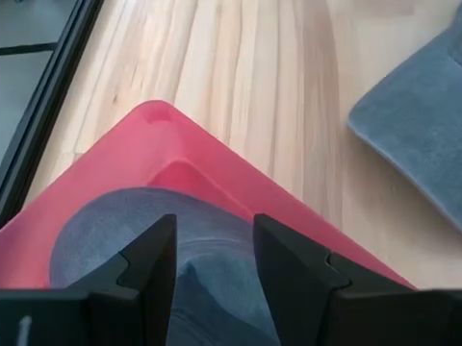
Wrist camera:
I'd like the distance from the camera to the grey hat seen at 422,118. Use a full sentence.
The depth of the grey hat seen at 422,118 is 19 cm.

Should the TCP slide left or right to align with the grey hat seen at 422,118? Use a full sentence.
To grasp the grey hat seen at 422,118, the jaws have to slide right.

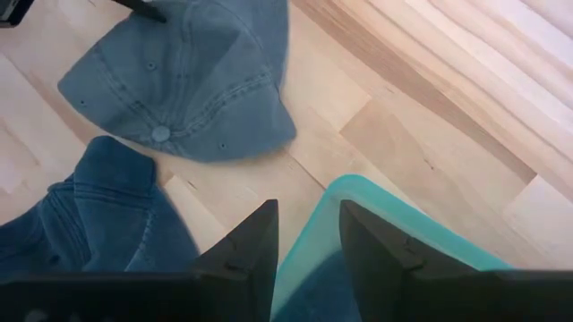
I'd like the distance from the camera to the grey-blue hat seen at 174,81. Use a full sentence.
The depth of the grey-blue hat seen at 174,81 is 24 cm.

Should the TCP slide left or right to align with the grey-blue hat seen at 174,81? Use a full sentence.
To grasp the grey-blue hat seen at 174,81, the jaws have to slide left.

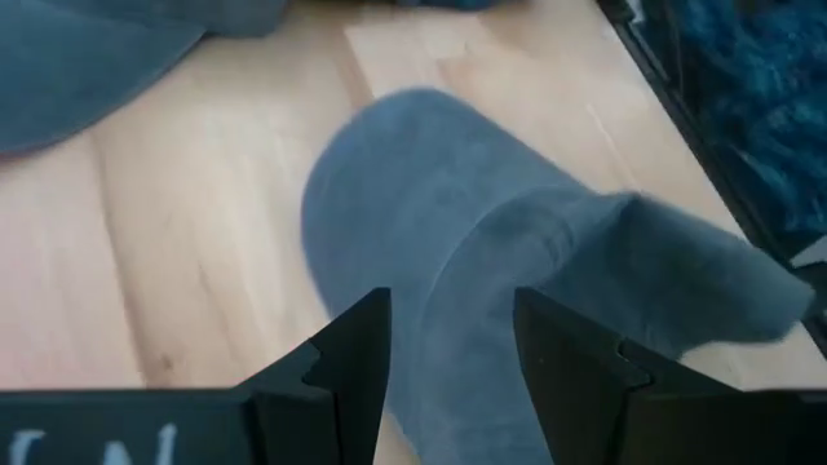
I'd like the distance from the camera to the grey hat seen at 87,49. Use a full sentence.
The depth of the grey hat seen at 87,49 is 19 cm.

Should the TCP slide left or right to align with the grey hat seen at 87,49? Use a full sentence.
To grasp the grey hat seen at 87,49, the jaws have to slide left.

